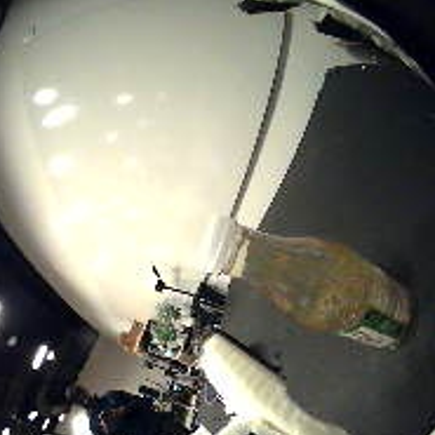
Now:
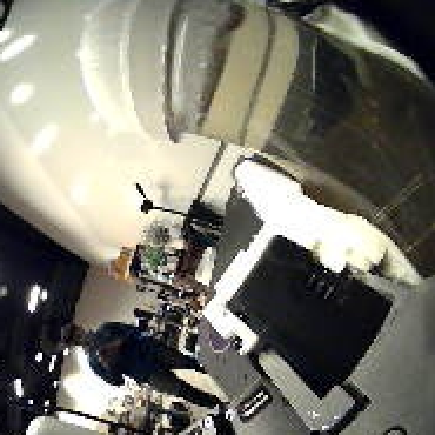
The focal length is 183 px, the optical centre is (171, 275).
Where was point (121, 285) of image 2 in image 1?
[129, 360]
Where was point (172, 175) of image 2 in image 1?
[185, 260]
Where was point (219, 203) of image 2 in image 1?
[223, 286]
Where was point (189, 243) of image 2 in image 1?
[197, 320]
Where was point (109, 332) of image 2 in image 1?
[113, 400]
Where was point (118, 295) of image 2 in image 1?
[125, 369]
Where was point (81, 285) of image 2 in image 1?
[88, 354]
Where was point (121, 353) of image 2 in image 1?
[123, 420]
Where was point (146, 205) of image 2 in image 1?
[160, 285]
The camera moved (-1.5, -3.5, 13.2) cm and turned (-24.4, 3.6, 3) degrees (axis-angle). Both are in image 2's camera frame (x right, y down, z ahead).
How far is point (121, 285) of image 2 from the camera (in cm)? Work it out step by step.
Same point in image 1: (129, 360)
Lens distortion: too large to triangulate
Depth ≈ 549.8 cm
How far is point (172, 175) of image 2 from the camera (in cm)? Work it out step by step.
Same point in image 1: (185, 260)
Lens distortion: too large to triangulate
Depth ≈ 101.7 cm
